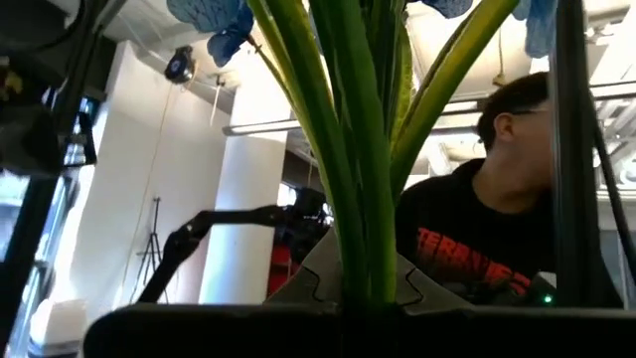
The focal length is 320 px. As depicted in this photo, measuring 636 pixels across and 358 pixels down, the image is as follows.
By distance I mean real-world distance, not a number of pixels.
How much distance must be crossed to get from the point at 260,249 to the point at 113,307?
1467mm

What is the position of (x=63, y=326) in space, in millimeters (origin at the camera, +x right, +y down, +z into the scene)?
(-2234, 1248, 2759)

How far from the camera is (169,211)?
11.377ft

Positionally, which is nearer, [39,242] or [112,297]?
[39,242]

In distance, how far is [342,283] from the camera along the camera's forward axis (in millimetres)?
67

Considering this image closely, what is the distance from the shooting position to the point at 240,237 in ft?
11.101

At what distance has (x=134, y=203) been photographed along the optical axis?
3.229m

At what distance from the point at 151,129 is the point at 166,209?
852 millimetres

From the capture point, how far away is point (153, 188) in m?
3.354

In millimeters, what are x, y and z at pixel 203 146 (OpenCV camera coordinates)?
(-1382, -421, 3773)

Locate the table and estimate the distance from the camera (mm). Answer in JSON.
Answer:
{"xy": [219, 333], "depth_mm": 36}

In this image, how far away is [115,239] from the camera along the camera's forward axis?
3101mm

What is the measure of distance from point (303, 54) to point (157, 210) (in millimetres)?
3759

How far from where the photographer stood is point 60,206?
9.673 feet

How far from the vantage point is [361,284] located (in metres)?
0.072

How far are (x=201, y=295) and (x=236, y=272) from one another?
0.423 m

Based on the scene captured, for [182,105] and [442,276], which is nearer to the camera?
[442,276]

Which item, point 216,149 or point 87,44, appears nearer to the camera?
point 87,44
